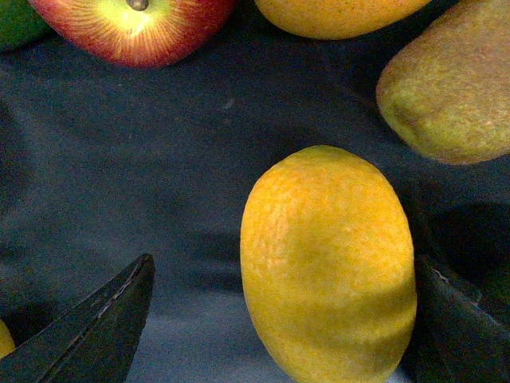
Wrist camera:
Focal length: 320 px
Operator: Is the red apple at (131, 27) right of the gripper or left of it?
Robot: Left
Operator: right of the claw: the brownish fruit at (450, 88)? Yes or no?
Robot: Yes
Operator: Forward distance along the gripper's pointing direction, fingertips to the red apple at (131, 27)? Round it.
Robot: Roughly 4cm
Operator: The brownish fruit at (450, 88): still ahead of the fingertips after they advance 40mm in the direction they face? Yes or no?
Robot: No
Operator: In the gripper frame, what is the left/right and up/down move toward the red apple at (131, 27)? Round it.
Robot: 5cm left, then 7cm up
